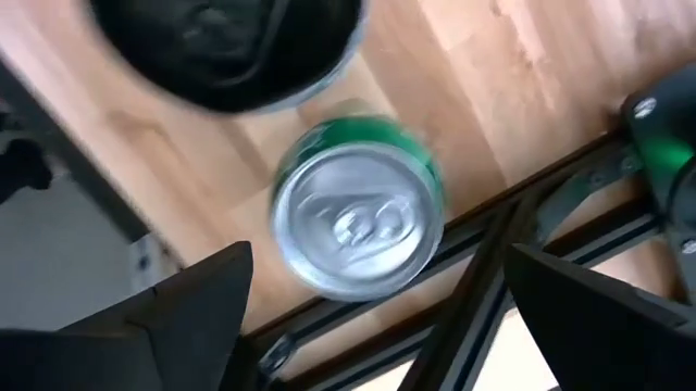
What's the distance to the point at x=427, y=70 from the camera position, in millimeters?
220 mm
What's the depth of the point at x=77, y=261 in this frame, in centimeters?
24.8 cm
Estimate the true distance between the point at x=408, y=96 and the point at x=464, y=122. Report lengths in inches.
1.6 in
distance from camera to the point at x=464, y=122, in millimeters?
231 mm
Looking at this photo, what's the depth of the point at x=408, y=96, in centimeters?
22.5 cm
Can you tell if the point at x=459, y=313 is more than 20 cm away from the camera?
no
